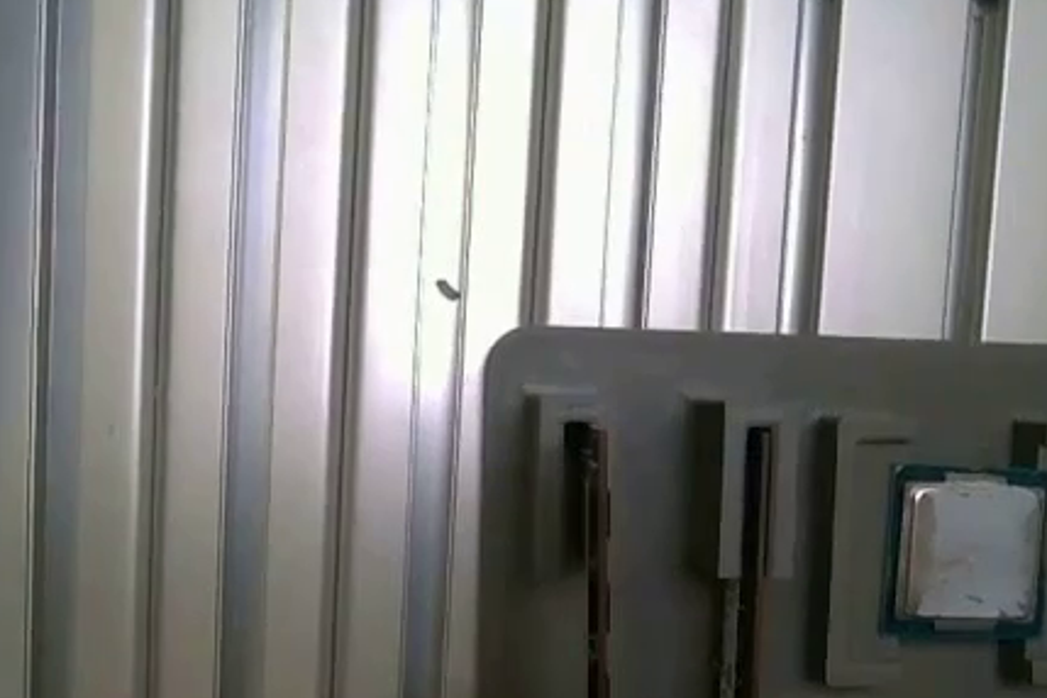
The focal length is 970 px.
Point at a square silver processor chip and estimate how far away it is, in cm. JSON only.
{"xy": [972, 525], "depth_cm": 20.4}
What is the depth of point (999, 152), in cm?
21.8
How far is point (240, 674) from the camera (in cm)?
21.0
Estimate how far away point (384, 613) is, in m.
0.211
